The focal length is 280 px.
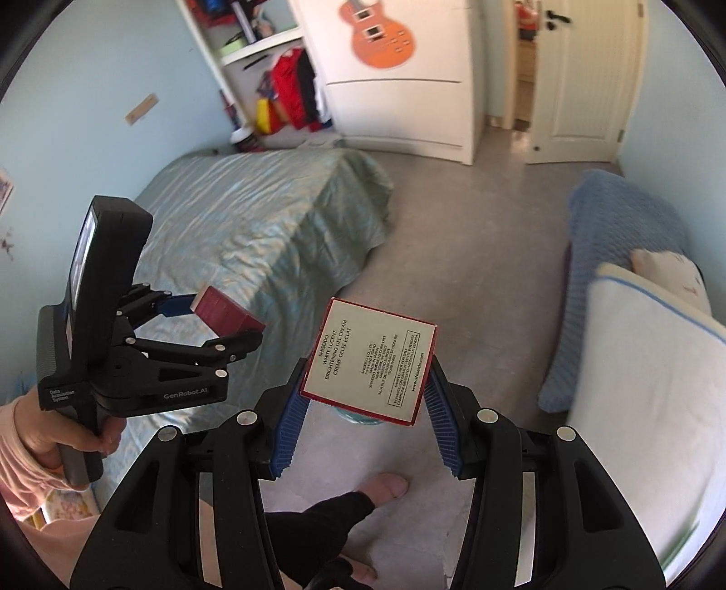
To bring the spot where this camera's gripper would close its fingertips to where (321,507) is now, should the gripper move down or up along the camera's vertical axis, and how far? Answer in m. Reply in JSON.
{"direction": "down", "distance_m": 0.439}

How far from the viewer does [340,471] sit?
81.5 cm

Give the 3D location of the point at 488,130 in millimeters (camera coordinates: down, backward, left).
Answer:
(-1110, -1502, -813)

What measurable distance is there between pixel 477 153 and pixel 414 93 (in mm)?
525

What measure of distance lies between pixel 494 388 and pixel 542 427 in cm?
23.3

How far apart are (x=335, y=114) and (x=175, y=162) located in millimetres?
1079

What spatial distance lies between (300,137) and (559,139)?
1695 millimetres

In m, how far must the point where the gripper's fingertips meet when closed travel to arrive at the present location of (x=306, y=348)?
0.87

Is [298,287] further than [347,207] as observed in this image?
No

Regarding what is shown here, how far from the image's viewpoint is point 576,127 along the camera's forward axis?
3.375 feet

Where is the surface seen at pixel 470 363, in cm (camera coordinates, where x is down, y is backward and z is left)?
(23.2, -89.9, -35.8)

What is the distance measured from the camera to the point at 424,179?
4.467ft

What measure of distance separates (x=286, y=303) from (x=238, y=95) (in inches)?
73.42

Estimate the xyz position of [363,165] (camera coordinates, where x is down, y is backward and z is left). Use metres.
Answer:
(-0.501, -0.984, 0.014)

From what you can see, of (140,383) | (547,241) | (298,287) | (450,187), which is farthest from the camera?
(450,187)

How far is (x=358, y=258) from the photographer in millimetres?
1074

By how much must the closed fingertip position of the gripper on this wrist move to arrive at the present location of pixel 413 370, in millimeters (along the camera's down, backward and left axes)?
(-9, 30, -16)

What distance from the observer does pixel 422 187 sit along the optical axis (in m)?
1.34

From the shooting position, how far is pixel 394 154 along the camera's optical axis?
151.9cm

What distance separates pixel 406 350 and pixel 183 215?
1.22 metres

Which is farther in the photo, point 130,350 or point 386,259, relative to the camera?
point 386,259

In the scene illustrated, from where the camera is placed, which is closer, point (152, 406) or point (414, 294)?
point (152, 406)

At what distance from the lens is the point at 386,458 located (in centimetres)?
80.9

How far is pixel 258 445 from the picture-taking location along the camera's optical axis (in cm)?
6.6

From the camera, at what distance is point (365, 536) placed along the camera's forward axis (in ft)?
2.24

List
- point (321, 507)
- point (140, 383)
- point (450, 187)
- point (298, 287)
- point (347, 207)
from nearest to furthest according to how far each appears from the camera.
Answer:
point (140, 383), point (321, 507), point (298, 287), point (347, 207), point (450, 187)

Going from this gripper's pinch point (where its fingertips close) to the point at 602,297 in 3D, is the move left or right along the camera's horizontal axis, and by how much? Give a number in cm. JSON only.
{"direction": "right", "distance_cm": 22.3}
